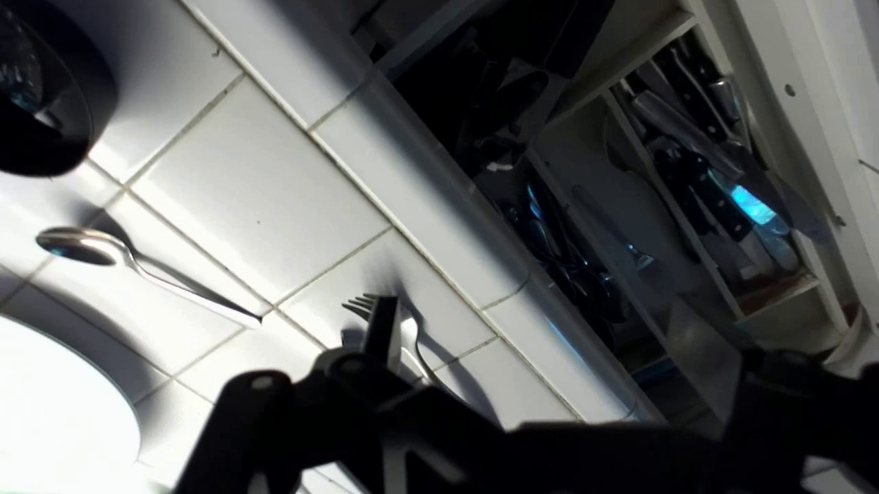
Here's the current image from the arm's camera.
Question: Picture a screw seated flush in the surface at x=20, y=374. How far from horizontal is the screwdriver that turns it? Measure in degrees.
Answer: 88

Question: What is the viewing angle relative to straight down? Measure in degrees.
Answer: 33

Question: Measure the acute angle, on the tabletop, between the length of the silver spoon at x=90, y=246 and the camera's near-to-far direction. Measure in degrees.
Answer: 48

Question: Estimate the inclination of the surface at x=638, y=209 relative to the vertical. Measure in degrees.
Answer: 82

